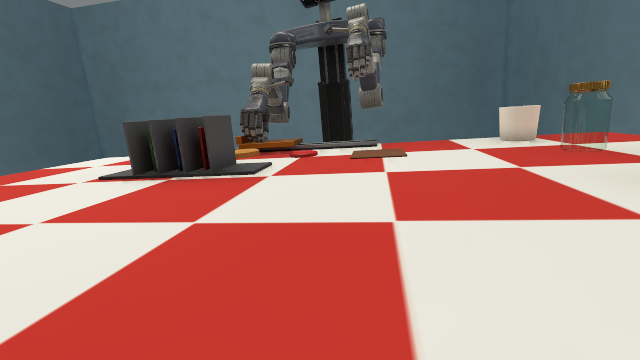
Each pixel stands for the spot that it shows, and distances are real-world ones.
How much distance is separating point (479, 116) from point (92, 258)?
6590 millimetres

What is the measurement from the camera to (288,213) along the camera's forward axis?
13.40 inches

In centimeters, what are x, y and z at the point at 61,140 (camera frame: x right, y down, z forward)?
(-552.2, -84.4, 650.3)

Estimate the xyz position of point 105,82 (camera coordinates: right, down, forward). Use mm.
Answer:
(-4971, -2260, 7055)

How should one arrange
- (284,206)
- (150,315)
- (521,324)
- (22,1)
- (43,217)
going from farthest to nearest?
(22,1)
(43,217)
(284,206)
(150,315)
(521,324)

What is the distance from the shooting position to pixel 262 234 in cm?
28.4

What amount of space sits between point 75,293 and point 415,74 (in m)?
6.379

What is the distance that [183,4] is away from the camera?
6.356 metres

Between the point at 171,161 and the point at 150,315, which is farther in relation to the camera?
the point at 171,161

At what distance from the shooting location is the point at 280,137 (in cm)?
661.5

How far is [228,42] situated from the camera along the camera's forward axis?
6.365m

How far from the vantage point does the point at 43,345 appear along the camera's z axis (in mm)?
155

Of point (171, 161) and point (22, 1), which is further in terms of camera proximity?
point (22, 1)

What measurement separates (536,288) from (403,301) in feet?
0.252

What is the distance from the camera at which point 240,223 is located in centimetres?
31.9

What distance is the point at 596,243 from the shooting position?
221 millimetres

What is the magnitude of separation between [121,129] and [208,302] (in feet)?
28.086

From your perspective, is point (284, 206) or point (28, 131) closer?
point (284, 206)

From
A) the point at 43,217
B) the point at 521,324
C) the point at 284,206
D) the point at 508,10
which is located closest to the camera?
the point at 521,324

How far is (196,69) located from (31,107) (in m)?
3.188

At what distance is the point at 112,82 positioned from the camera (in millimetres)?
7024

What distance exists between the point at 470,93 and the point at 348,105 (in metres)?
5.142

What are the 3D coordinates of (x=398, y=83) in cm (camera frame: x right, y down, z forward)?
(153.8, -189.1, 596.5)
